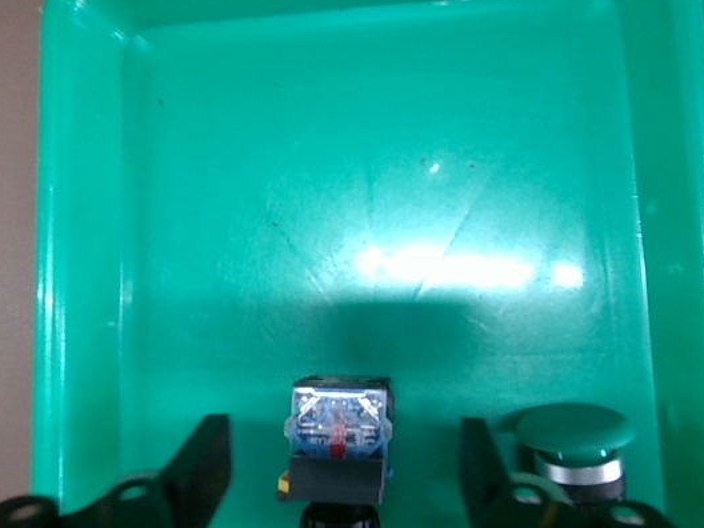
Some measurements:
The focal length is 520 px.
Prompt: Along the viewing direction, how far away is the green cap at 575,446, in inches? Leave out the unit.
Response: 6.7

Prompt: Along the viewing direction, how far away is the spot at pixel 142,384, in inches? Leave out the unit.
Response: 8.5

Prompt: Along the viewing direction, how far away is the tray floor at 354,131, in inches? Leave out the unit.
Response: 8.3

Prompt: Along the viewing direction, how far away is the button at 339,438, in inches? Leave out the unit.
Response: 7.1

